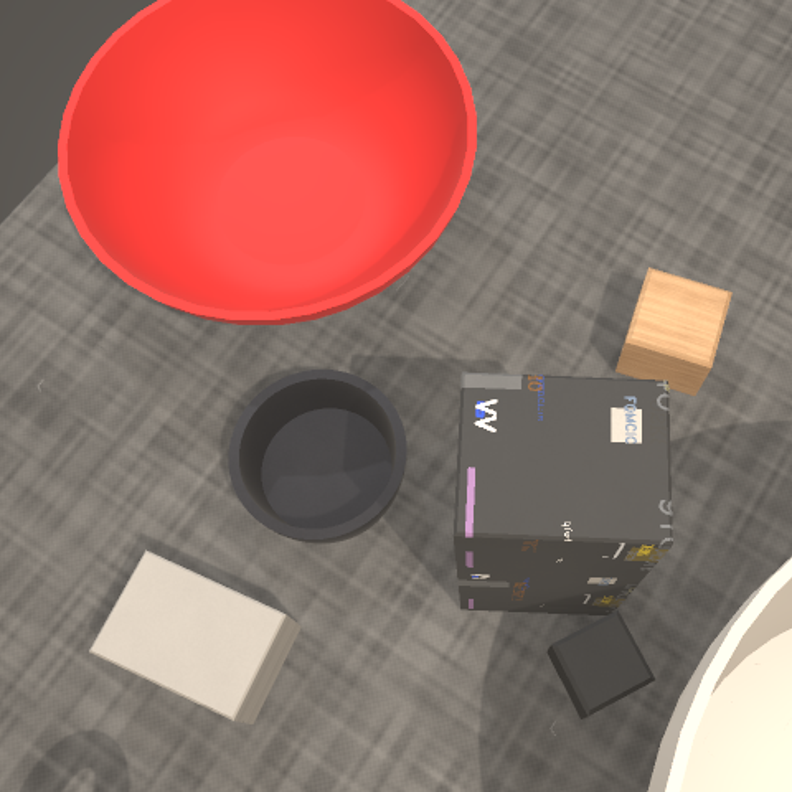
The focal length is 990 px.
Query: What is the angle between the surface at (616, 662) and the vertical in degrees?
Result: 90°
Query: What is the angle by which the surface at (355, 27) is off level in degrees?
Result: 65°
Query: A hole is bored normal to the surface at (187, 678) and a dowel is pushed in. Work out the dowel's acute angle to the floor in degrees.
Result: 90°
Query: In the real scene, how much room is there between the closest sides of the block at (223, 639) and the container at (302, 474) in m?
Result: 0.02 m
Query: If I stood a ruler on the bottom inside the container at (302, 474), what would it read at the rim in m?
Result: 0.02 m
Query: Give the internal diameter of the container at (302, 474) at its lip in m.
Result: 0.05 m
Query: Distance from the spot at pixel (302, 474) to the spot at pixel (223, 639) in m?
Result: 0.06 m
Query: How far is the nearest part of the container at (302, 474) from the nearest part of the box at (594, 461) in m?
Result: 0.02 m
